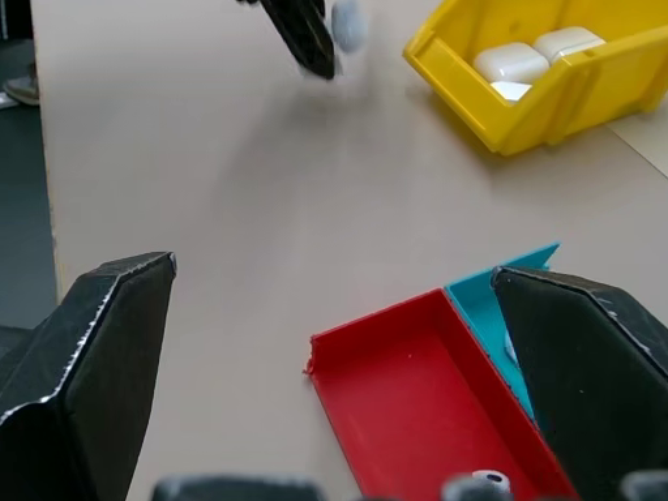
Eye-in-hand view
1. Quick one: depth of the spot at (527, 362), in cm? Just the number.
9.4
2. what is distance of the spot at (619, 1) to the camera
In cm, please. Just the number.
37.6
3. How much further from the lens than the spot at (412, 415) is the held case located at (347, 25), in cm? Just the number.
11.7
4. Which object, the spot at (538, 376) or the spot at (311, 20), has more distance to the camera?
spot at (311, 20)
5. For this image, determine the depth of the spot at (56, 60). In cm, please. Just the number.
41.9
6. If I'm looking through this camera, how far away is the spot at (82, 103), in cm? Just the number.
38.0
